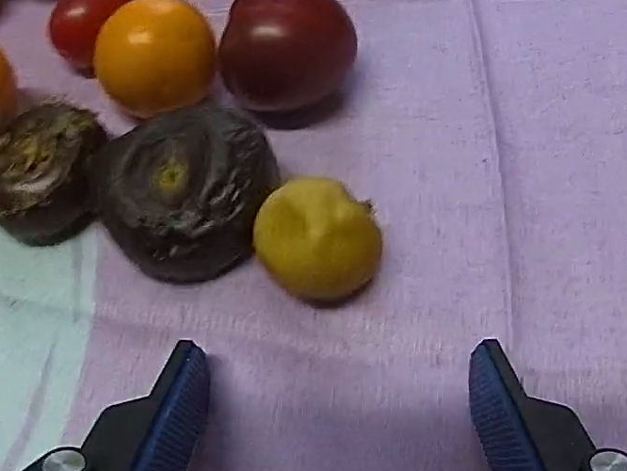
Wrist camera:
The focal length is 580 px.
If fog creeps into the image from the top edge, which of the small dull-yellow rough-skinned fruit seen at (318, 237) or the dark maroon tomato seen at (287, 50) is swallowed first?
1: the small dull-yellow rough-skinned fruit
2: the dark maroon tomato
2
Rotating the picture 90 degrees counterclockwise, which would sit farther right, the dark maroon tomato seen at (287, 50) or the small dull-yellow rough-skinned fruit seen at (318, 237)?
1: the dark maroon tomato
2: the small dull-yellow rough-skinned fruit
2
